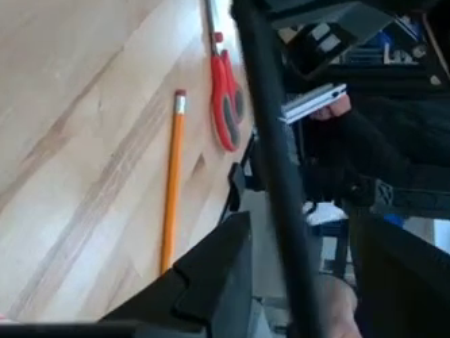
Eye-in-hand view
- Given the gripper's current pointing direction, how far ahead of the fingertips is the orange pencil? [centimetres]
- Only counting the approach direction, the orange pencil is forward of the fingertip plane by 20.6 cm.
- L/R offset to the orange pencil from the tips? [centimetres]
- Measured sideways from the fingers, the position of the orange pencil is 7.8 cm to the left.
